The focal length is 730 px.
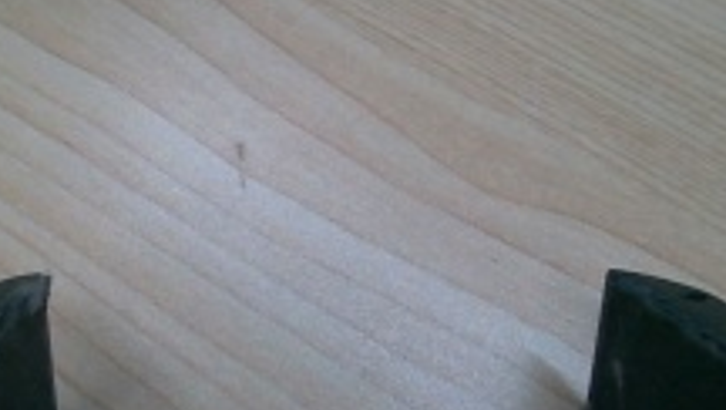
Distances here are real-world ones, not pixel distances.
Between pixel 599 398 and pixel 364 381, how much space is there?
0.150 ft

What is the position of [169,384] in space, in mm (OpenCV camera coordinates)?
(-37, 34, 134)

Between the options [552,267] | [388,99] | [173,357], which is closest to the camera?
[173,357]

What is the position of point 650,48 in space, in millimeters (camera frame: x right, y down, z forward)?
(71, -39, 200)

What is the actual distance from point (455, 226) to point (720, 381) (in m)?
0.084

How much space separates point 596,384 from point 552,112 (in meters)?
0.087

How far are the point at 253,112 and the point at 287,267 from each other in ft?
0.138

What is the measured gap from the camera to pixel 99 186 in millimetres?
156

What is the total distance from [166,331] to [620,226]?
0.100m

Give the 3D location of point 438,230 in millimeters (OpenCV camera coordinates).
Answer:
(16, 6, 161)

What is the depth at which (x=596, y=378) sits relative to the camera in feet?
0.367

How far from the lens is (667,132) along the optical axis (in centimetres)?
18.5

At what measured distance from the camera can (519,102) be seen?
0.605ft

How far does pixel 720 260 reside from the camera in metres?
0.166

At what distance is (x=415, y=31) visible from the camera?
0.634 ft

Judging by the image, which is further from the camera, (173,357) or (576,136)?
(576,136)

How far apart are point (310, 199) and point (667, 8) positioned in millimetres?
114

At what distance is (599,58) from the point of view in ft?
0.642

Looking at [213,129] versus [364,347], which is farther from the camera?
[213,129]

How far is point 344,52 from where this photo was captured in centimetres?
18.7

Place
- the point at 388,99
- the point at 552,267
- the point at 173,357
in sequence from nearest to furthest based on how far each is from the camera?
the point at 173,357
the point at 552,267
the point at 388,99

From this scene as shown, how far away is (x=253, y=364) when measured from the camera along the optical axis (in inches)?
5.45

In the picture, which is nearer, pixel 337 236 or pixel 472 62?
pixel 337 236
